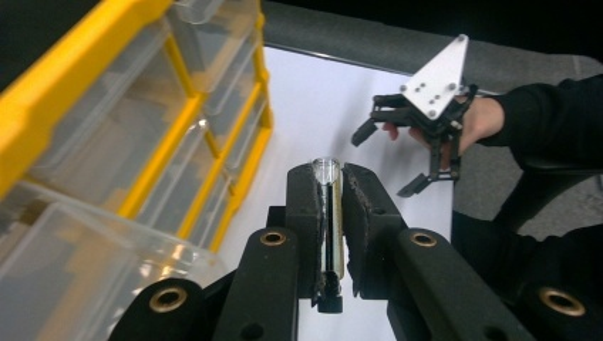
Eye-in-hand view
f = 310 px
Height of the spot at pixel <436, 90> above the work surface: 0.173 m
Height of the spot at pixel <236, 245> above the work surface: 0.000 m
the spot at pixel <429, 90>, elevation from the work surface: 0.170 m
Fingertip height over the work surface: 0.311 m
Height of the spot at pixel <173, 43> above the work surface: 0.271 m
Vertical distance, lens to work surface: 0.414 m
